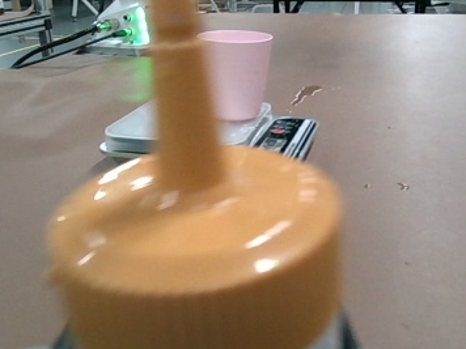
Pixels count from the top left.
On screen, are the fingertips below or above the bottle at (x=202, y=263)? In the photo, the fingertips are below the bottle at (x=202, y=263).
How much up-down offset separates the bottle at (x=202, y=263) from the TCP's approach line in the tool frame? That's 4.6 cm up, gripper frame.
